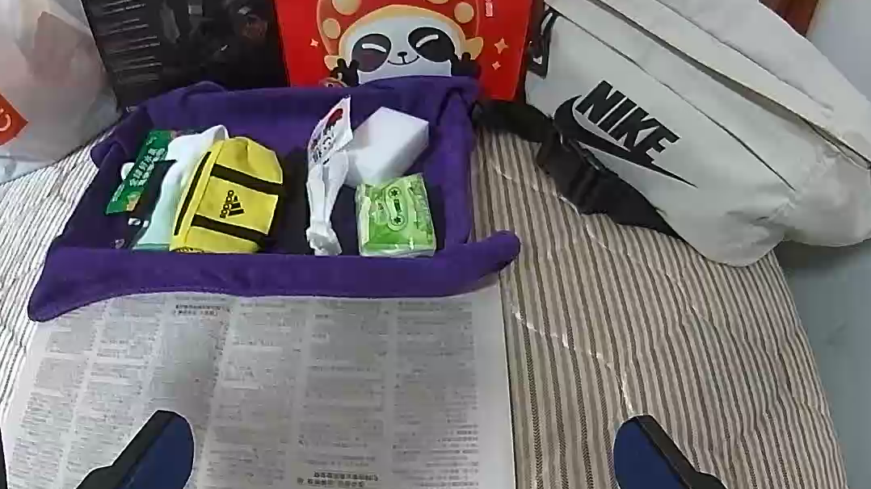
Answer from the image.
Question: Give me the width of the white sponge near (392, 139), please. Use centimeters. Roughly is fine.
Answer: Probably around 6 centimeters.

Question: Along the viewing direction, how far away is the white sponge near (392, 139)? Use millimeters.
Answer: The camera is 405 millimeters from the white sponge near (392, 139).

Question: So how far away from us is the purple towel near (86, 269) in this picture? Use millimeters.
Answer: Looks like 338 millimeters.

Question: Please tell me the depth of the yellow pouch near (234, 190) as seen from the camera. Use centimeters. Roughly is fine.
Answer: Depth: 37 centimeters.

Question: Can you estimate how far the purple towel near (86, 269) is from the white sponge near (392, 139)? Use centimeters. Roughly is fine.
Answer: Looks like 27 centimeters.

